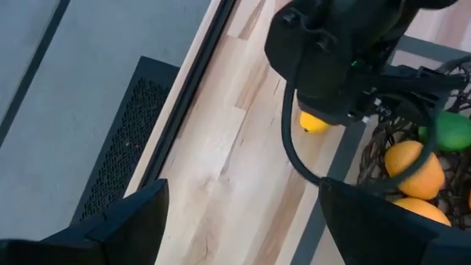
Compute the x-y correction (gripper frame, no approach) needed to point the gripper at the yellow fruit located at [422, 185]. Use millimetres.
The alignment correction needed for the yellow fruit located at [422, 185] in the tool frame is 242 mm right and 99 mm down.
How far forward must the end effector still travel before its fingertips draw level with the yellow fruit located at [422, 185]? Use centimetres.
Roughly 18.6 cm.
